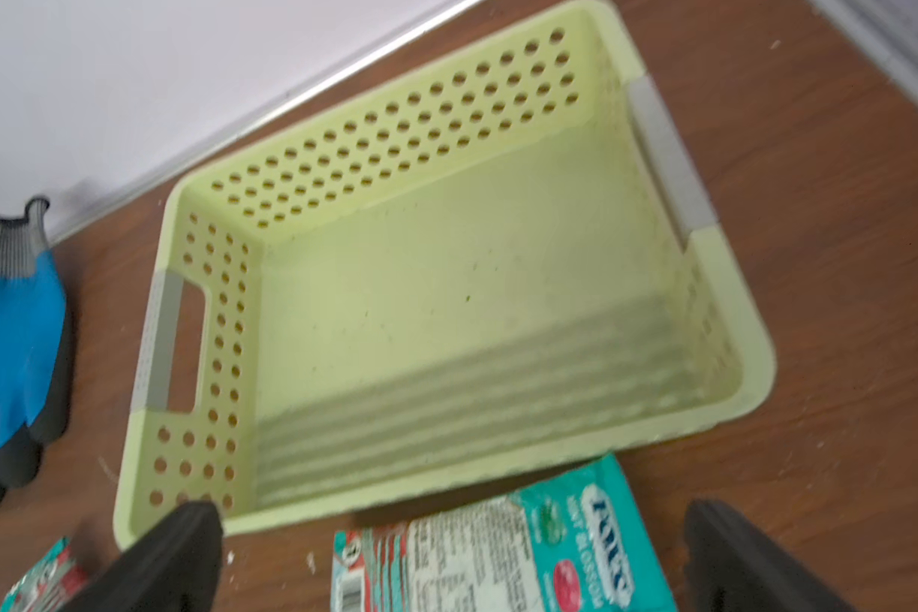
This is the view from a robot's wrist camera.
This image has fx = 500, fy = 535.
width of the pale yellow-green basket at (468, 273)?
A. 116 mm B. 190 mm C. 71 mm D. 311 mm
D
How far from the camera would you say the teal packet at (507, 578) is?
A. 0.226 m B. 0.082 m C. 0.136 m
A
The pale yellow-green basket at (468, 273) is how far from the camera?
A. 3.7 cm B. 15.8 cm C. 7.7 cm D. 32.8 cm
D
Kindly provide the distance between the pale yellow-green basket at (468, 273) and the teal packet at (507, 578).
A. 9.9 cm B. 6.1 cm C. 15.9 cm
C
